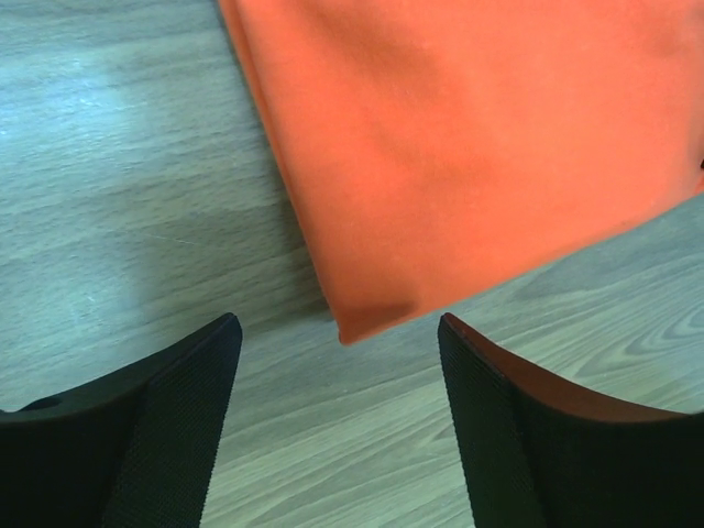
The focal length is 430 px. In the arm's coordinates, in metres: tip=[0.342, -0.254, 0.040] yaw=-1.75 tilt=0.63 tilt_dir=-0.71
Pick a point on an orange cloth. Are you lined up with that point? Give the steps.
Orange cloth: at (460, 142)
Spot straight below the gripper: (331, 316)
Error right in the image ≈ 0.044 m
Error up in the image ≈ 0.060 m
Image right, in the arm's axes = (cos(yaw), sin(yaw)) = (cos(-1.75), sin(-1.75)) = (-0.178, -0.984)
Image up, in the arm's axes = (-sin(yaw), cos(yaw)) = (0.984, -0.178)
Move = error right * image right + error up * image up = 0.044 * (-0.178, -0.984) + 0.060 * (0.984, -0.178) = (0.051, -0.054) m
Goal = tip + move = (0.342, -0.254) + (0.051, -0.054) = (0.393, -0.308) m
Distance to move = sqrt(0.051^2 + (-0.054)^2) = 0.074 m
Lined up (within 0.02 m)? 0.074 >= 0.02, so no
